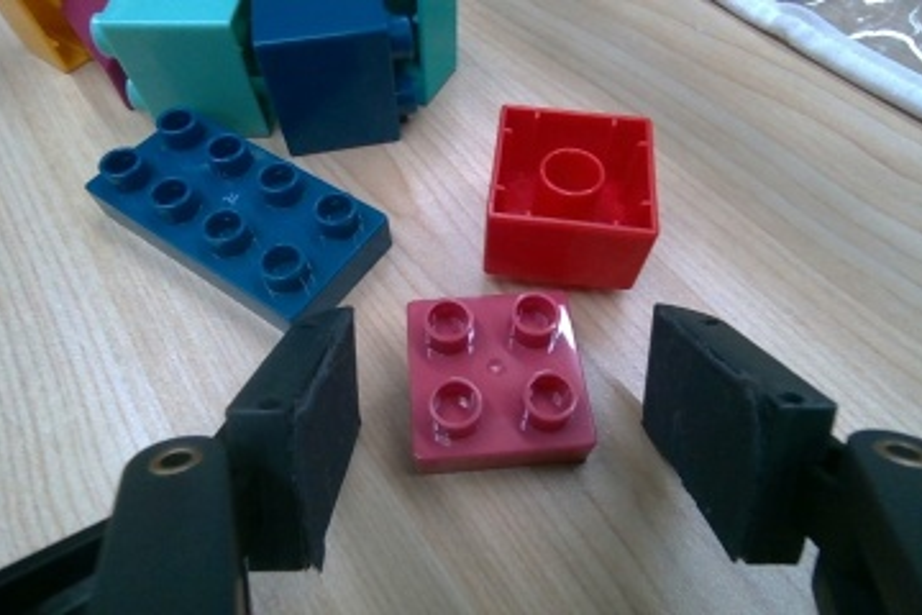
Question: need width of the dark red square brick at pixel (498, 380)
Use cm.
Answer: 3.1

Question: How much is the distance from the dark blue flat plate at pixel (236, 213) to the bright red brick at pixel (572, 196)? Use cm.
Answer: 6.9

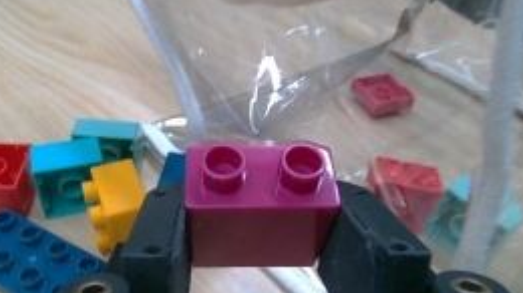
Question: need width of the magenta two-stud brick
Use cm.
Answer: 3.1

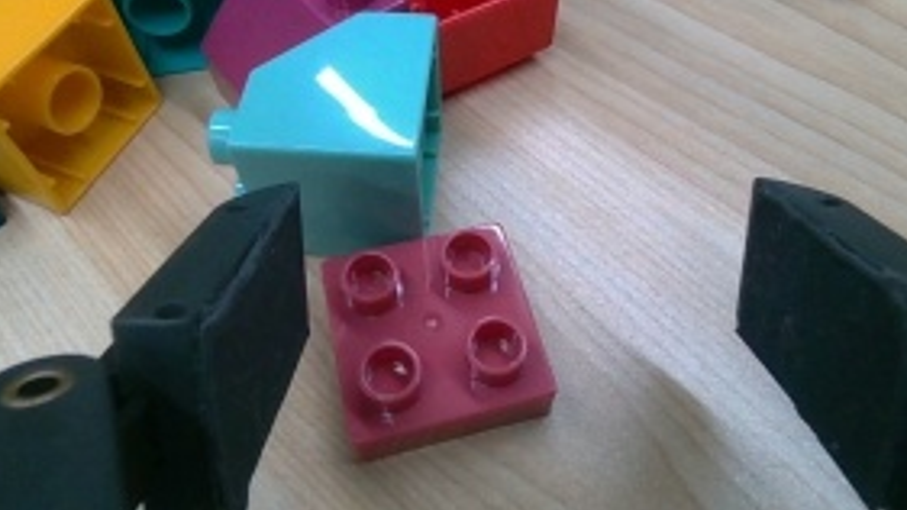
Question: need width of the small maroon plate
Use cm.
Answer: 3.2

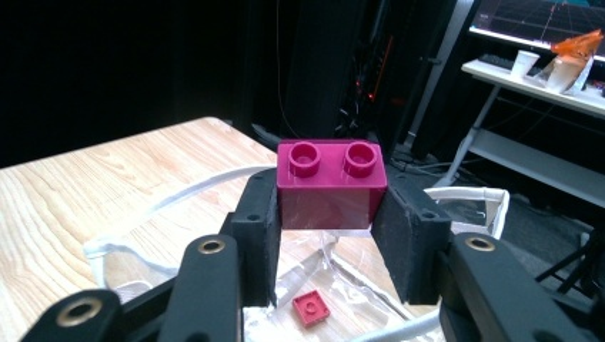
Question: need width of the red brick at pixel (311, 307)
Use cm.
Answer: 3.4

